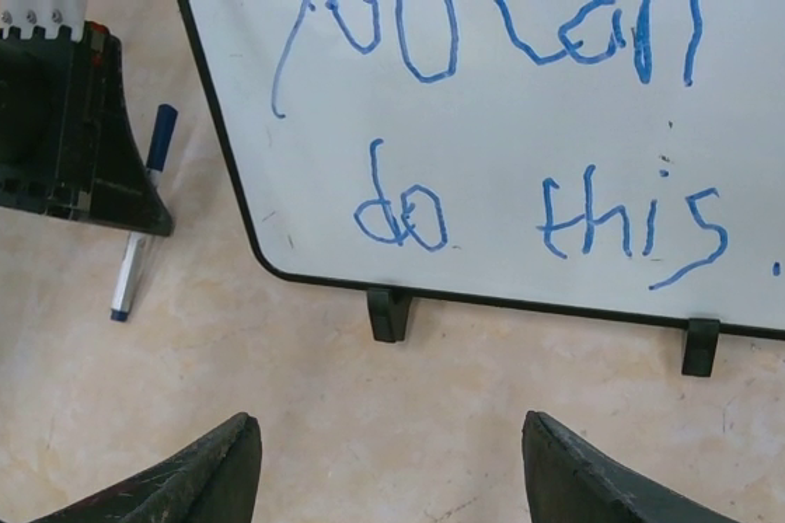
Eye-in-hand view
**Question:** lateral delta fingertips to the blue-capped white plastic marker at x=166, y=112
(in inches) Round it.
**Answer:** Looks like 6 in left.

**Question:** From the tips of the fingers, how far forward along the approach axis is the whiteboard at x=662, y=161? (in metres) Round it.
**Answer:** Estimated 0.13 m.

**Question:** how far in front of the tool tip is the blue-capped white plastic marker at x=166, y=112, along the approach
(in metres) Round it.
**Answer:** 0.30 m ahead.

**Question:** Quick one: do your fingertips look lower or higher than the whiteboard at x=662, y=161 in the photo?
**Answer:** The fingertips are lower in the photo.

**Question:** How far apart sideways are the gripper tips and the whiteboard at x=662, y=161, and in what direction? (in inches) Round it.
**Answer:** Roughly 4 in right for the whiteboard at x=662, y=161.

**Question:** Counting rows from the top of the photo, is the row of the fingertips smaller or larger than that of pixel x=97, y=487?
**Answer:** The row number is smaller for the fingertips.

